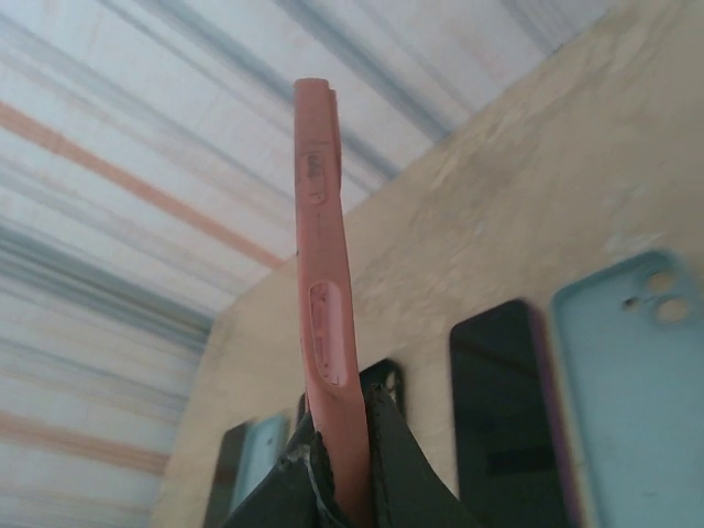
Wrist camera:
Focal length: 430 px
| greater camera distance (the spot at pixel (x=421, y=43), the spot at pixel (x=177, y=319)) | The spot at pixel (x=177, y=319). |
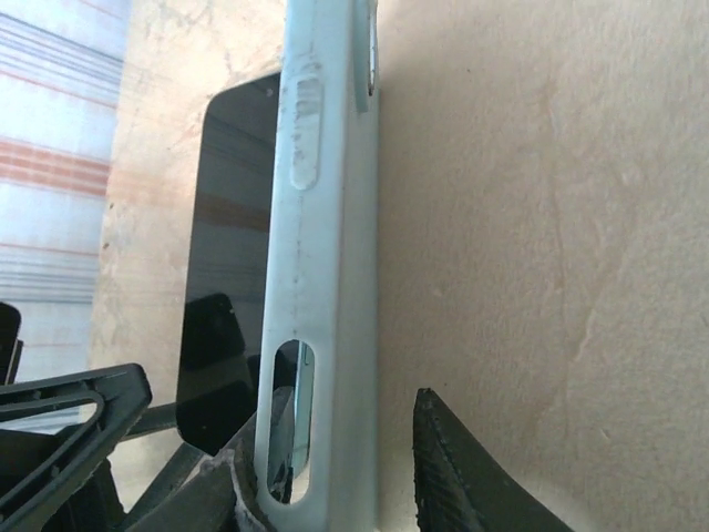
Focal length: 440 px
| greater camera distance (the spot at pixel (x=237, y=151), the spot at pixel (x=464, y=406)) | The spot at pixel (x=237, y=151). |
